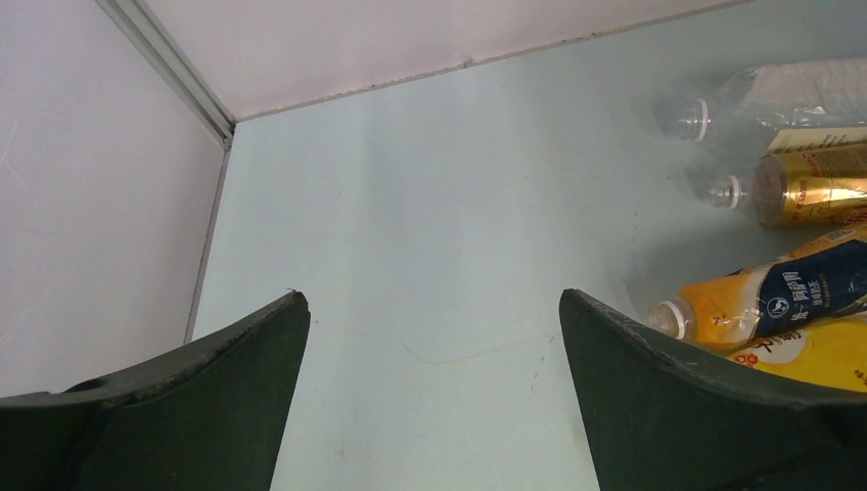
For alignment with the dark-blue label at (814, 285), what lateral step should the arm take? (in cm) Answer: I'd say 27.6 centimetres right.
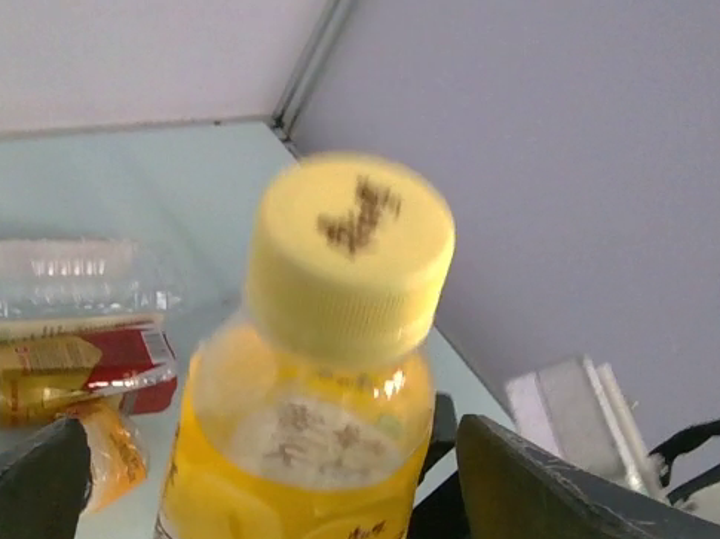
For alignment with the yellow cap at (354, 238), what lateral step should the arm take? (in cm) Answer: I'd say 1.3 centimetres right.
